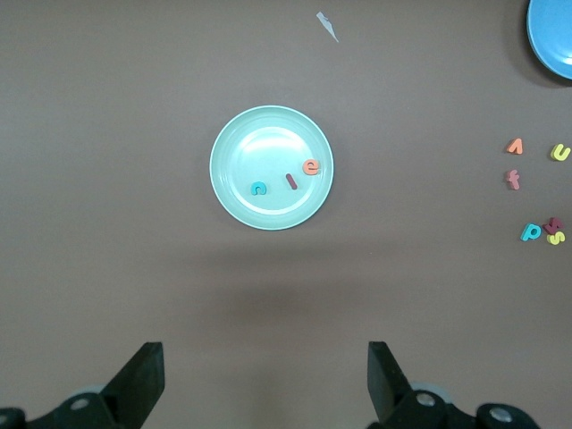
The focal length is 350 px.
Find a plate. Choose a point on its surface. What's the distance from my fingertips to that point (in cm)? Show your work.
Where the fingertips would meet: at (267, 349), depth ≈ 16.4 cm
Plate: at (263, 185), depth ≈ 57.4 cm
Ahead = object depth - fingertip depth = 57.4 - 16.4 = 41.0 cm
Right of the fingertips ≈ -3.2 cm
Down from the fingertips ≈ -11.7 cm
Distance = √(ahead² + right² + down²) = √(41.0² + (-3.2)² + (-11.7)²) = 42.8 cm
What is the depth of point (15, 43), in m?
0.550
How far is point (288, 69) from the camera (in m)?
0.555
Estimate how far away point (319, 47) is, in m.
0.550
